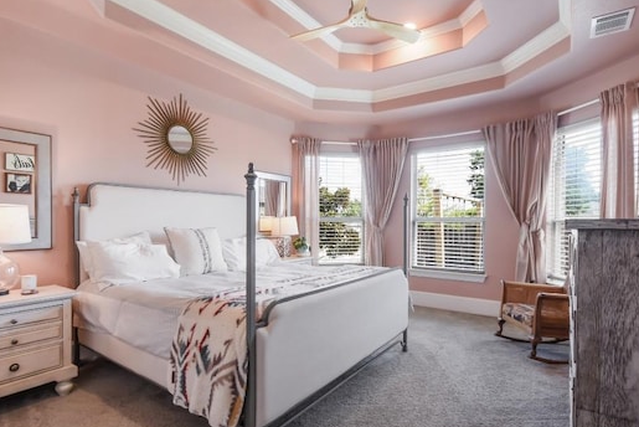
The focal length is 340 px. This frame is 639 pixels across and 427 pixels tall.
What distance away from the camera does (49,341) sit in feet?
7.69

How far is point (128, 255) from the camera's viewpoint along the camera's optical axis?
2.84 m

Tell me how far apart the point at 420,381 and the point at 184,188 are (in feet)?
10.0

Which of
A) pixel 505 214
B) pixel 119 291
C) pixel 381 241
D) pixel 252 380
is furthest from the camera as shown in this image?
pixel 381 241

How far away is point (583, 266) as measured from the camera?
1166 mm

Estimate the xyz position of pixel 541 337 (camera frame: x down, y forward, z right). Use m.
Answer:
(1.12, 3.10, 2.01)

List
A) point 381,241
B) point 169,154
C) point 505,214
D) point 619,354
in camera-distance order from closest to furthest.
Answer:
point 619,354 → point 169,154 → point 505,214 → point 381,241

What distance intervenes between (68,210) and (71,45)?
142cm

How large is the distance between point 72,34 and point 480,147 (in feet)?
15.3

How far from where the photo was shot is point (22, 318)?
223 cm

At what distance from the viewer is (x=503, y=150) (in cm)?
447

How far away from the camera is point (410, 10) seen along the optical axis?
3.35 metres

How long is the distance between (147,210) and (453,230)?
13.1 feet

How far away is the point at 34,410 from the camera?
2179 millimetres

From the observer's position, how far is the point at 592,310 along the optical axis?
1.14 m

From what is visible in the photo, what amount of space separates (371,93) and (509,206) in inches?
92.4

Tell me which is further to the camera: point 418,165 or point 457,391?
point 418,165

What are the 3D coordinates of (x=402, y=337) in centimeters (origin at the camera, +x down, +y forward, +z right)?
(121, 333, 81)

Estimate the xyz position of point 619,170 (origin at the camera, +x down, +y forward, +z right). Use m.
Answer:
(-0.39, 3.18, 2.75)

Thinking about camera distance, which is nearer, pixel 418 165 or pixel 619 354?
pixel 619 354

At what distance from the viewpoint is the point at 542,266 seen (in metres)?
4.07

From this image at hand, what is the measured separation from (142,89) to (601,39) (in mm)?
4179

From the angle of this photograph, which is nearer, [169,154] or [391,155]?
[169,154]
